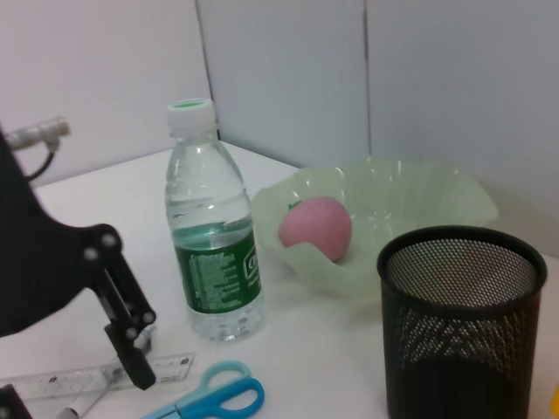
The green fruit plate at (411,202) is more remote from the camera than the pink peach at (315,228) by 7.7 cm.
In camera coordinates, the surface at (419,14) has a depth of 48.6 cm.
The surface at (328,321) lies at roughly 40.9 cm from the camera.
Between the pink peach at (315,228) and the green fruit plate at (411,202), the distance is 12.9 cm.
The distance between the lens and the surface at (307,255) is 39.9 cm.
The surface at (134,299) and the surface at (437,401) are 16.6 cm apart.
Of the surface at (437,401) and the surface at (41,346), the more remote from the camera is the surface at (41,346).
